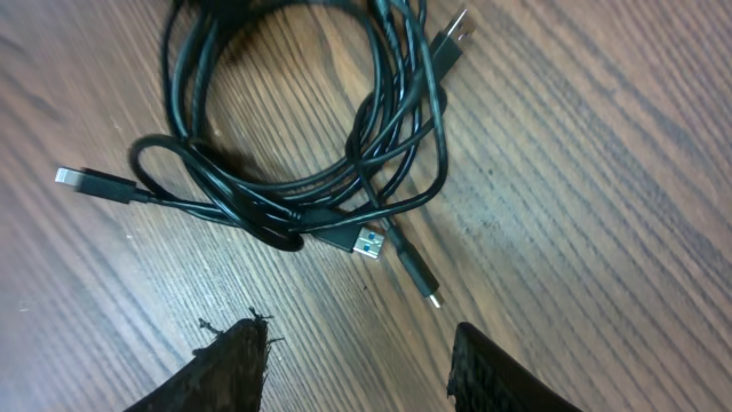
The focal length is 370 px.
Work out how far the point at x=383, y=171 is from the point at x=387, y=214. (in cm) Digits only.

2.5

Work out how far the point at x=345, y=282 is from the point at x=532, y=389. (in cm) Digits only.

14.2

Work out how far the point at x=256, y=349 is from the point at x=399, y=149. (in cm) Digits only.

12.5

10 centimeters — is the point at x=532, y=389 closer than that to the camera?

Yes

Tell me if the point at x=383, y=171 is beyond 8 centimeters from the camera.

Yes

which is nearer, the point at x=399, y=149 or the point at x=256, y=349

point at x=256, y=349

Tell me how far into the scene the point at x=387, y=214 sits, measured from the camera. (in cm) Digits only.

18.5

